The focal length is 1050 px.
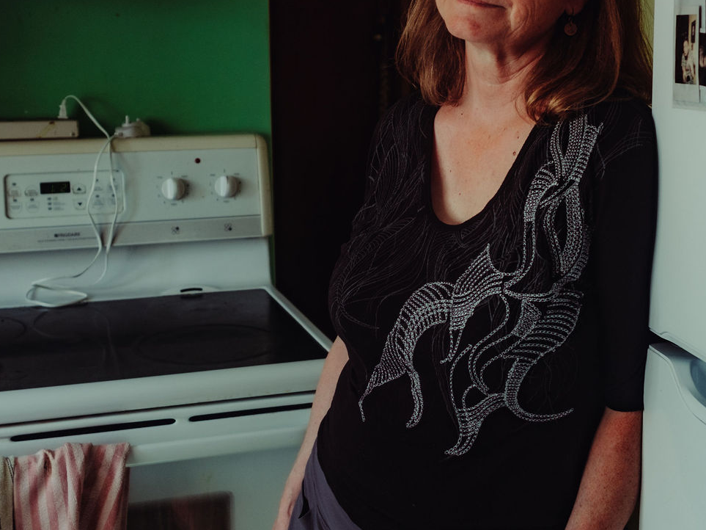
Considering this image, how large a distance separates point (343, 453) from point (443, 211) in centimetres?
32

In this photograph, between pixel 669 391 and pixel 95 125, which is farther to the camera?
pixel 95 125

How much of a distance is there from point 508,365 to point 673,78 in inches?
14.5

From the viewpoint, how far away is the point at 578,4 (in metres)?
1.17

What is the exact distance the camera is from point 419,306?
115cm

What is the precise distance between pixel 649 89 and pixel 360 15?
11.2 feet

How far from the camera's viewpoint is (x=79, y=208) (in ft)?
6.88

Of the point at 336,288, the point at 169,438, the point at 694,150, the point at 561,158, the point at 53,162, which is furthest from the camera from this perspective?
the point at 53,162

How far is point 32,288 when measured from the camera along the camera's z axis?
2142mm

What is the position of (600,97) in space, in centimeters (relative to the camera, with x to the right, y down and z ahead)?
(26, -18, 109)

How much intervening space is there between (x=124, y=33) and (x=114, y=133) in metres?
0.22

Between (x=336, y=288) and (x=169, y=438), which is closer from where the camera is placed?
(x=336, y=288)

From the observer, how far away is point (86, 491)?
162 centimetres

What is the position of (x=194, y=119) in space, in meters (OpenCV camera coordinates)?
(-0.34, -0.31, 2.26)

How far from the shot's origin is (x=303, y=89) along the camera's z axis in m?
4.42

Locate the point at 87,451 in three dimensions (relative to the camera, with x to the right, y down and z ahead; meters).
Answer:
(-0.39, 0.27, 1.61)

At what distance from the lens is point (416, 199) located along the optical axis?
1.22 m

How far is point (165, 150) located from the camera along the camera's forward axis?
2.13m

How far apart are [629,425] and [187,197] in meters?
1.27

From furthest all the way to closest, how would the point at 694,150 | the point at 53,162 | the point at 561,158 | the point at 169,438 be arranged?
1. the point at 53,162
2. the point at 169,438
3. the point at 561,158
4. the point at 694,150

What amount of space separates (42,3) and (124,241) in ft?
1.67

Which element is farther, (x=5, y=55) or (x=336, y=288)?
(x=5, y=55)

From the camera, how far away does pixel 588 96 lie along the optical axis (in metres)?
1.09
